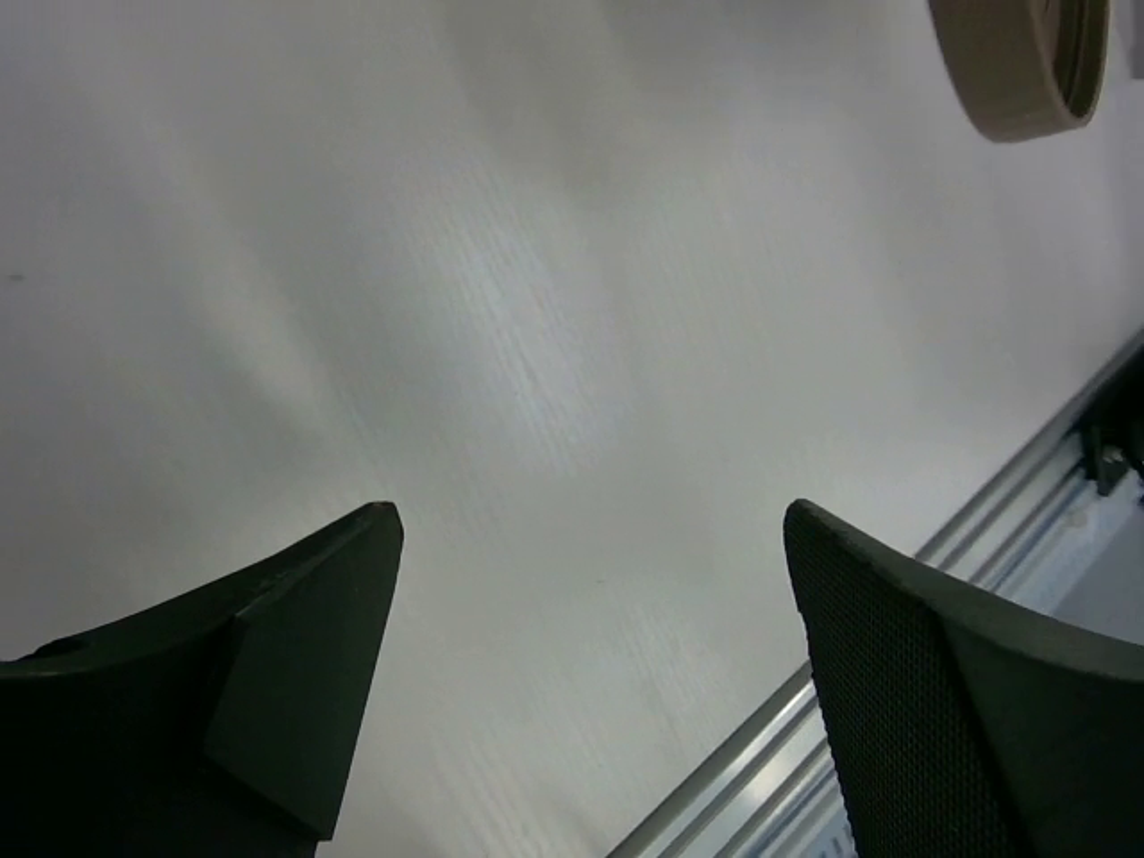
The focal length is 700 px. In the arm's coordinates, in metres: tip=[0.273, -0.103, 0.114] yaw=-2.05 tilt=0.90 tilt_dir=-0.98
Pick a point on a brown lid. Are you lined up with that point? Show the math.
Brown lid: pixel (1023, 58)
Where the gripper would land, going straight down: (435, 458)
Gap right in the picture ≈ 0.103 m
Gap up in the picture ≈ 0.104 m
Picture right, in the arm's axes = (cos(yaw), sin(yaw)) = (cos(-2.05), sin(-2.05)) = (-0.461, -0.887)
Picture up, in the arm's axes = (-sin(yaw), cos(yaw)) = (0.887, -0.461)
Move = gap right × picture right + gap up × picture up = 0.103 × (-0.461, -0.887) + 0.104 × (0.887, -0.461) = (0.045, -0.139) m
New position = tip + move = (0.273, -0.103) + (0.045, -0.139) = (0.318, -0.242) m
Length of the move = √(0.045² + (-0.139)²) = 0.146 m
Lined up (within 0.02 m)? 0.146 ≥ 0.02, so no
